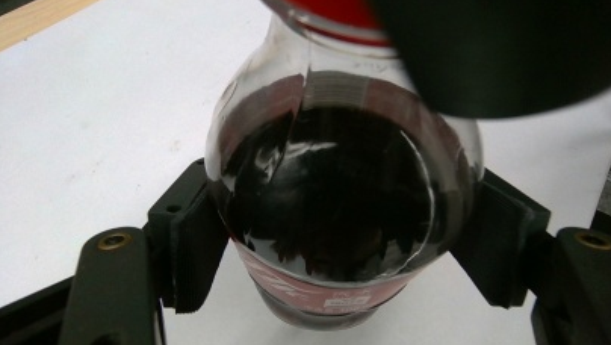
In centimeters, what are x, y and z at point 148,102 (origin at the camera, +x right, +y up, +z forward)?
(-13.5, 6.1, 28.3)

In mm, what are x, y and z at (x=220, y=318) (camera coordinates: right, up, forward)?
(-51, -87, 196)

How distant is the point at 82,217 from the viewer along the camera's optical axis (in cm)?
22.9

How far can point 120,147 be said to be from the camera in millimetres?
259

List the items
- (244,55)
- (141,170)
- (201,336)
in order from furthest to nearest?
(244,55), (141,170), (201,336)

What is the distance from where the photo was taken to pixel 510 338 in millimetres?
190

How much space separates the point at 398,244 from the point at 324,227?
0.055 ft

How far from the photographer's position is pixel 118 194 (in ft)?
0.78

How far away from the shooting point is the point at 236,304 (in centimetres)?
20.0

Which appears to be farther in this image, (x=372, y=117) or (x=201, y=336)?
(x=201, y=336)

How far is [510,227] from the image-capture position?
7.8 cm

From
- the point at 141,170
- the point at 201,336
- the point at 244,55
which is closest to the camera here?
the point at 201,336

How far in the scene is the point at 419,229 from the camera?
7.1cm

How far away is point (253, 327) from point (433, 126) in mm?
173

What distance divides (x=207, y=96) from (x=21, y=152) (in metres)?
0.15

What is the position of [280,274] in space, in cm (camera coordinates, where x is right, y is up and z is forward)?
(-0.6, -2.4, 7.8)

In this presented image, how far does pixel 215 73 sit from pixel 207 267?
25.0 centimetres

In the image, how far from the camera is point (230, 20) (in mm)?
342

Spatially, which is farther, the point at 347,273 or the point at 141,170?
the point at 141,170

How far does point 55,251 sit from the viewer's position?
0.22 metres

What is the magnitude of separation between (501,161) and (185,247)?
25.6 cm

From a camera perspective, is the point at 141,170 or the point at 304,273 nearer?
the point at 304,273

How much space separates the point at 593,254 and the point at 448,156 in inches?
1.28
